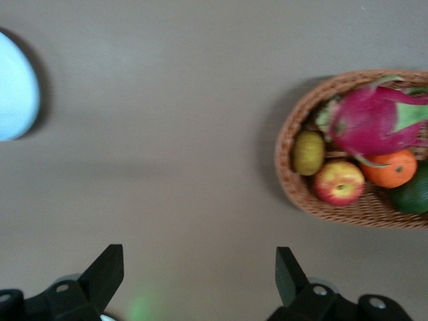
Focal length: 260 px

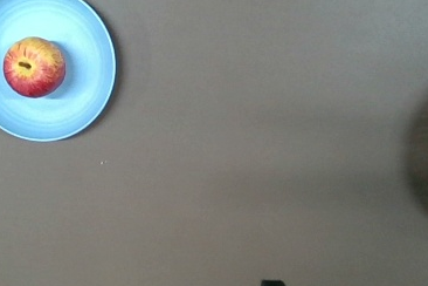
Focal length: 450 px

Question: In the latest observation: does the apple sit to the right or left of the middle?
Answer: Left.

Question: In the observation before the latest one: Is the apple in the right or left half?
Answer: Right.

